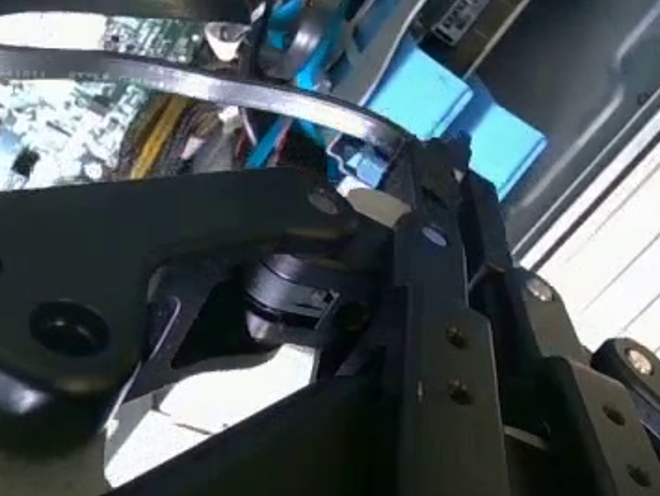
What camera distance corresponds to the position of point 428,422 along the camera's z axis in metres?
0.076

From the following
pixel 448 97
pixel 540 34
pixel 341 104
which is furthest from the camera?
pixel 540 34

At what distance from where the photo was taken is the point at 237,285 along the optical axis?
4.17 inches

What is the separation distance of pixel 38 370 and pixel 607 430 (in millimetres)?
61

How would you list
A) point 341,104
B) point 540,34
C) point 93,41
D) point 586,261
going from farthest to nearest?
point 586,261 > point 93,41 > point 540,34 > point 341,104

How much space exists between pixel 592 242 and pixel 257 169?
368 millimetres

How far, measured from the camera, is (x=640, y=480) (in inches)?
3.11

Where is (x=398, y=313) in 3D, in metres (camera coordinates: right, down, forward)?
(0.009, 0.008, 0.095)

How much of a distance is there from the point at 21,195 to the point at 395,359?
0.046m

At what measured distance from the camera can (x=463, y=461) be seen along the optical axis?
0.240 feet

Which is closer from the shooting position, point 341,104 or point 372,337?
point 372,337

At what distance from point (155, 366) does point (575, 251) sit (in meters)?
0.384

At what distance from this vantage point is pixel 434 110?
200 mm

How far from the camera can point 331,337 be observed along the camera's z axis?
0.113 m

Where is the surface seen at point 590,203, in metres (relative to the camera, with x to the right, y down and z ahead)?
(0.077, -0.013, 0.209)

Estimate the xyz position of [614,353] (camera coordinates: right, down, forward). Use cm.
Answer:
(4.4, 1.6, 10.9)

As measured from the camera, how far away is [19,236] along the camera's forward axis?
8.0cm

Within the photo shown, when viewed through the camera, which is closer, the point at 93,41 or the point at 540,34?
the point at 540,34

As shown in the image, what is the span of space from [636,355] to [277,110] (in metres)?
0.084

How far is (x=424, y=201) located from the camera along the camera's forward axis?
131 mm

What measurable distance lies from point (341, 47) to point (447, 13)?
5.2cm

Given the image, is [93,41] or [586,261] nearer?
[93,41]

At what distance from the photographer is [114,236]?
86mm
